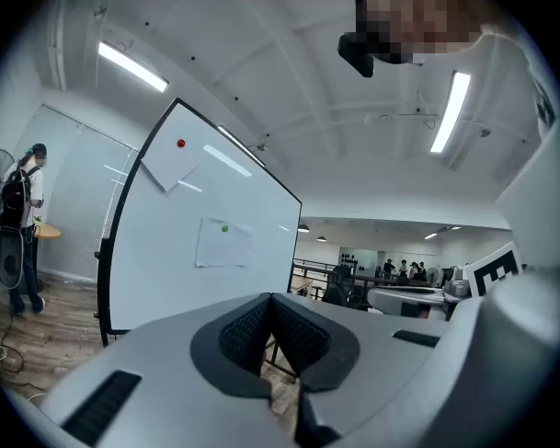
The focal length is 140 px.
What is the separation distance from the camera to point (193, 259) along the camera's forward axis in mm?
470

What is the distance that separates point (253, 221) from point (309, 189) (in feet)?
10.489

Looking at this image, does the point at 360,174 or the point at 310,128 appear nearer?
the point at 310,128

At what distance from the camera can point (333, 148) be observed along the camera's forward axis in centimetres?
293.0

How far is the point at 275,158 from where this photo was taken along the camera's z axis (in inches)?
141.49

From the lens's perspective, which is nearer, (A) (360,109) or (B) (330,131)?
(A) (360,109)

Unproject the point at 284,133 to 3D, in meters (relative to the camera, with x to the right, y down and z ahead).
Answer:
(0.111, -1.995, 2.751)

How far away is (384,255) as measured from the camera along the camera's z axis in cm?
499.6

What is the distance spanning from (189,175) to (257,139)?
118.96 inches

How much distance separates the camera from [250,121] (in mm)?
2472

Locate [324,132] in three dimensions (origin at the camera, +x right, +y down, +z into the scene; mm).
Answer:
(935, -1912, 2546)

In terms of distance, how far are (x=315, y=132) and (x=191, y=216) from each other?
10.010ft

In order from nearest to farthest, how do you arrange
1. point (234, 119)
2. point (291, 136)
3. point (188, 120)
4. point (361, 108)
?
point (188, 120)
point (361, 108)
point (234, 119)
point (291, 136)

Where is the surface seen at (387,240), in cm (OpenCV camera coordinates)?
(447.2, 68.4, 494.7)

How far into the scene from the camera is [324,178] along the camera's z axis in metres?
3.531

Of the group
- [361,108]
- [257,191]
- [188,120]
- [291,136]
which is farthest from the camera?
[291,136]

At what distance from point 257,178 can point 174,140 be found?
1.511ft

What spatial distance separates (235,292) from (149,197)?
0.569 meters

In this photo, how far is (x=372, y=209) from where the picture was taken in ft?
9.058

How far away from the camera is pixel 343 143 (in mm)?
2738

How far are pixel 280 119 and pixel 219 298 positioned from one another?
3067 millimetres

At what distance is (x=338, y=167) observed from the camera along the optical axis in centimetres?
337.3

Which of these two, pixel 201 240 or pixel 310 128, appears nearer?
pixel 201 240
